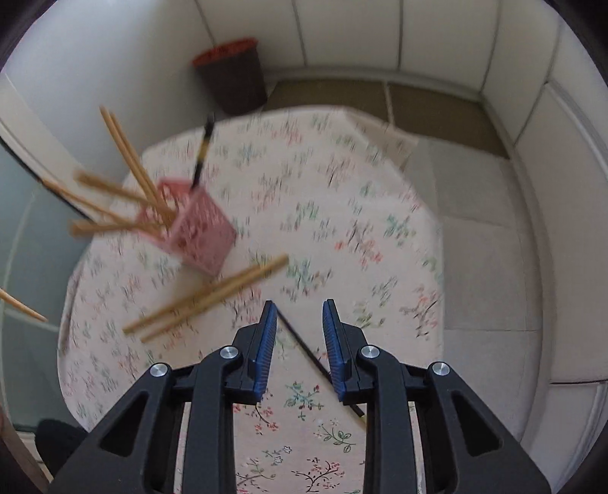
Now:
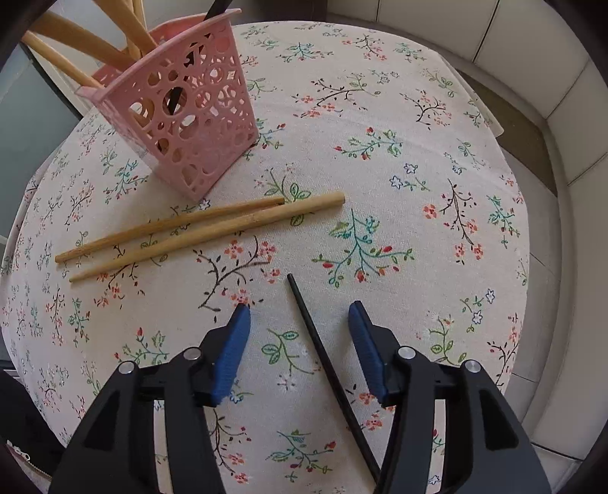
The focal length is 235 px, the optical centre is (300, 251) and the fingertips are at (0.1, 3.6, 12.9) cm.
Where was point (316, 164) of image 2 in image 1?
[271, 239]
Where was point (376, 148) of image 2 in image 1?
[302, 217]
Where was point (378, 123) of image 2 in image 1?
[302, 199]
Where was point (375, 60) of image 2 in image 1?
[295, 145]
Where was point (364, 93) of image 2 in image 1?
[291, 178]
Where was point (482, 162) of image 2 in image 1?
[379, 194]
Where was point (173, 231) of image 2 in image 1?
[206, 295]
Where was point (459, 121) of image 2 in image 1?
[360, 168]
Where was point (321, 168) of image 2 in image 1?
[274, 240]
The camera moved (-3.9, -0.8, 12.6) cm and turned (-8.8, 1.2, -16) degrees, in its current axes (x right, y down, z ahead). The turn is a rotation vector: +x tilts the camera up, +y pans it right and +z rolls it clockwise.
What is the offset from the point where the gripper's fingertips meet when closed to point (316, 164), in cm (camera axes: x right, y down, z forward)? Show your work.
In image 1: (271, 239)
Lens distortion: small
Without the rotation = (271, 239) rotated by (8.8, -1.2, 16) degrees = (275, 194)
Parallax in x = 275 - 316 = -41 px
Pixels from centre = 275 - 300 = -25 px
Depth = (focal length · move right - pixels from centre · move ahead) / parallax = (235 · (-3.9) - (-25) · 12.6) / (-41) = (-916.5 - (-315)) / (-41) = -601.5 / (-41) = 14.7 cm
Right of the camera ≈ 1.1 cm
Down from the camera ≈ -5.7 cm
Offset = (right, down, depth) - fingertips = (1.1, -5.7, 14.7) - (0.1, 3.6, 12.9) = (1.0, -9.3, 1.8) cm
If I closed now, would that point be between the fingertips? no
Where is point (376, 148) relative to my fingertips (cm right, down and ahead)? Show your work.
In image 1: (302, 217)
Lens distortion: too large to triangulate
Depth by eye ≈ 14.7 cm
Right of the camera ≈ 5.3 cm
Down from the camera ≈ -7.2 cm
Offset = (right, down, depth) - fingertips = (5.3, -7.2, 14.7) - (0.1, 3.6, 12.9) = (5.2, -10.8, 1.8) cm
If I closed now, would that point be between the fingertips? no
